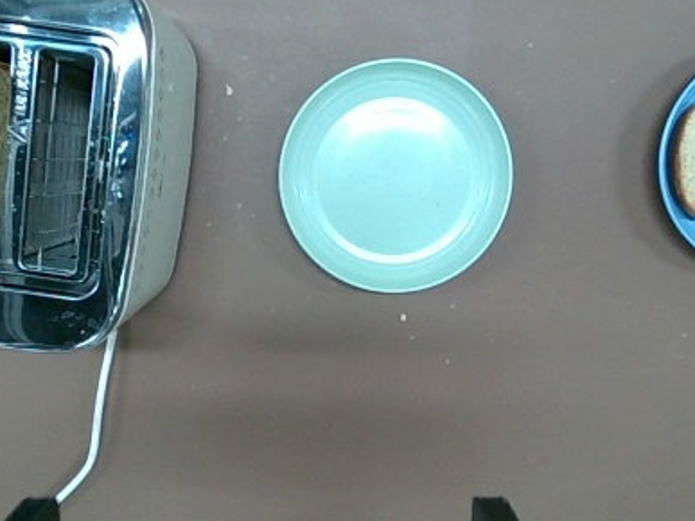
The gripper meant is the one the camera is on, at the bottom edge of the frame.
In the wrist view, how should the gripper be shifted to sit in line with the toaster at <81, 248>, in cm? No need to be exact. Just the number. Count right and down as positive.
-14, -4

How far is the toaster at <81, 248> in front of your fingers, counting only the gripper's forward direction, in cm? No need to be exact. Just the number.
28

